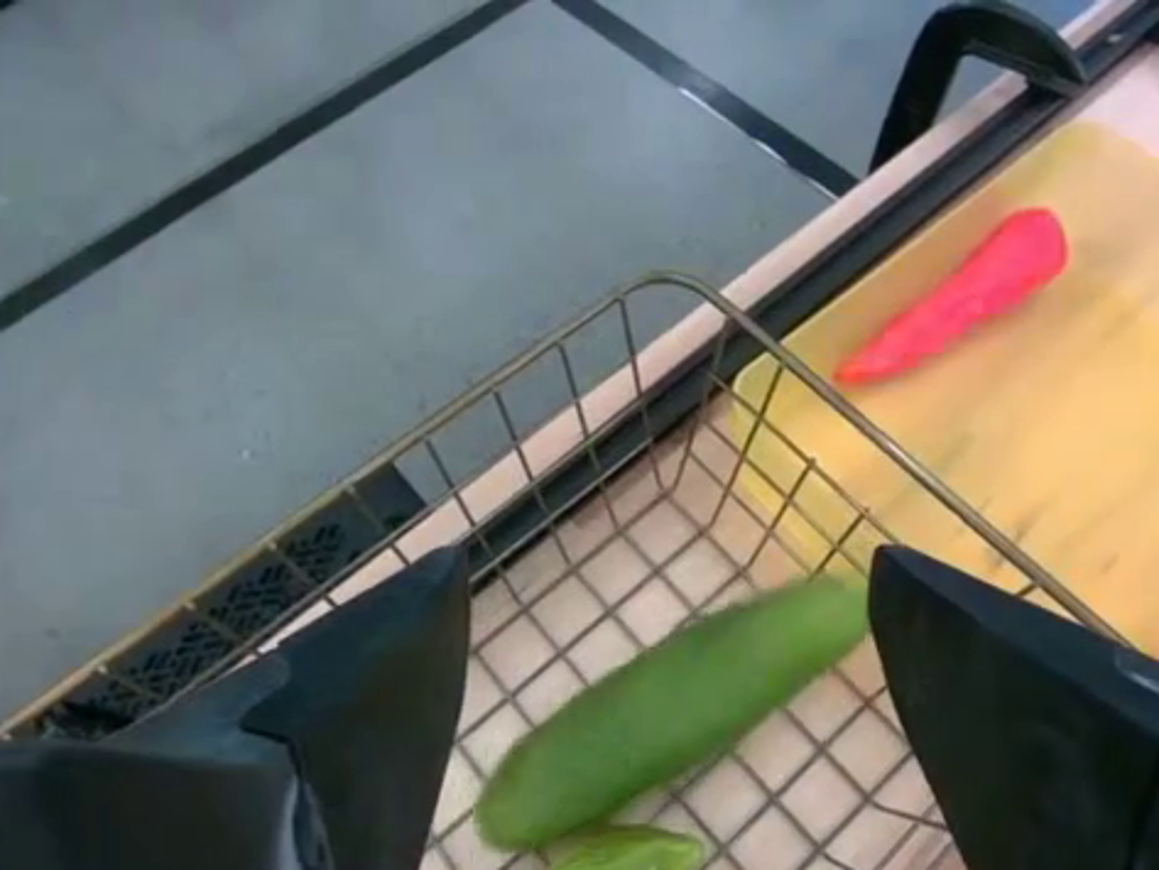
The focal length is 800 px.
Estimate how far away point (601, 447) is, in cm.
37.6
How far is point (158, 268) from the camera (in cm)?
160.6
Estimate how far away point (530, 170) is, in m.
1.673
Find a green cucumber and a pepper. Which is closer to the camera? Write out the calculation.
Green cucumber: pixel (679, 702), depth: about 29.7 cm
Pepper: pixel (1018, 258), depth: about 40.1 cm
Comparison: 29.7 < 40.1
Answer: green cucumber
